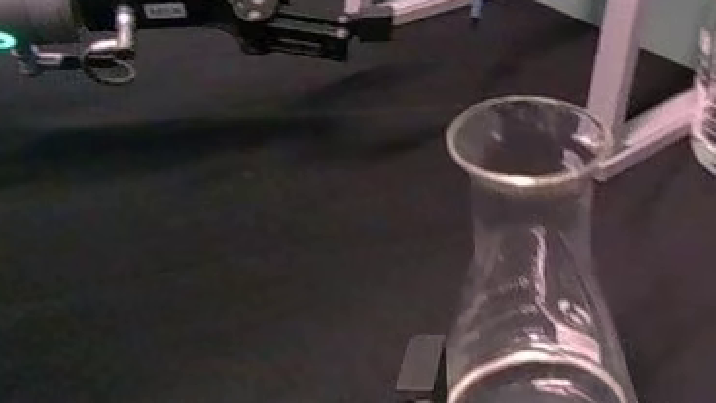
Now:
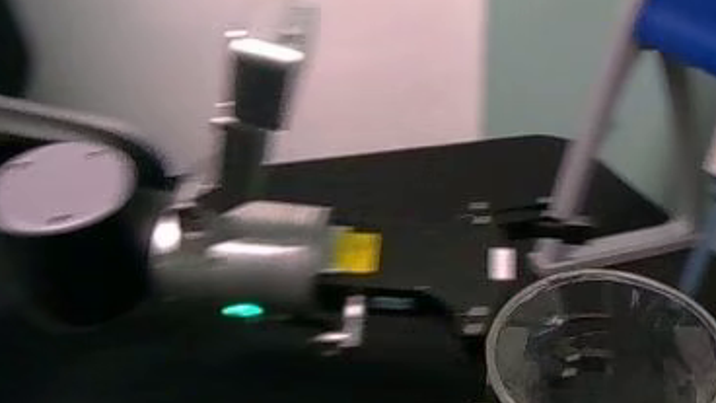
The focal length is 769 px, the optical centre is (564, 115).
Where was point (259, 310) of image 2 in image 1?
[19, 40]
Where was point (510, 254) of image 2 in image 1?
out of view
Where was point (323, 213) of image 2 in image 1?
out of view
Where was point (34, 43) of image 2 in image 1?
out of view
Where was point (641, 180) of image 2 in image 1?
out of view
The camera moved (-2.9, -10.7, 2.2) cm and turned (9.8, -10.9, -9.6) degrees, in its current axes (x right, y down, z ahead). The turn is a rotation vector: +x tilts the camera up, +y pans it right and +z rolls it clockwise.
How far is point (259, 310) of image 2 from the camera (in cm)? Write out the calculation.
In image 1: (19, 40)
Lens distortion: too large to triangulate
Depth by eye ≈ 38.2 cm
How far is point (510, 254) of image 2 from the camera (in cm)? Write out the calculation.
In image 1: out of view, so can't triangulate
Depth by eye ≈ 42.1 cm
